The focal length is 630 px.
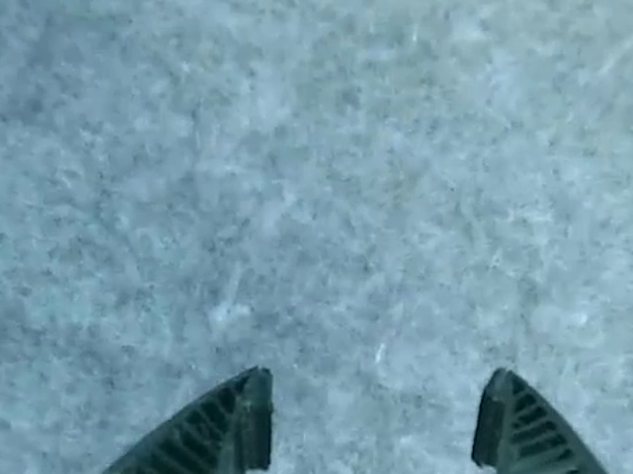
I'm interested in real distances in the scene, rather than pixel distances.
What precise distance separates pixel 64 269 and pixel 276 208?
5.2cm

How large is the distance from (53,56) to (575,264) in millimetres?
135

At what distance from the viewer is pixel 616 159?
0.152m

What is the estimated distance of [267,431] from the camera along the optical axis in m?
0.116

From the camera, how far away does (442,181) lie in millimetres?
151

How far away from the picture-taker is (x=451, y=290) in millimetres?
147

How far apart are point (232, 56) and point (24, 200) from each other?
6.0 centimetres

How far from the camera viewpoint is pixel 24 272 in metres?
0.149

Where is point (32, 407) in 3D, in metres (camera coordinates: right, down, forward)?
(-0.066, 0.039, 0.144)

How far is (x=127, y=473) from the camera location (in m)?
0.094

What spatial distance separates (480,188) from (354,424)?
6.3 cm

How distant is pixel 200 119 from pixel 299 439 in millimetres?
79

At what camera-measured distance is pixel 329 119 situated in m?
0.153

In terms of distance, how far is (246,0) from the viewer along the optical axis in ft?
0.518

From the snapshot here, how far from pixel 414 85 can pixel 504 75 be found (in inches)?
0.86

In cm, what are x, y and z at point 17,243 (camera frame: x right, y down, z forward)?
(-7.1, 0.2, 15.0)

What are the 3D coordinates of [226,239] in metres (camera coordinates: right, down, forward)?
(-0.021, 0.001, 0.149)

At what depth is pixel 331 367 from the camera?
5.69 inches
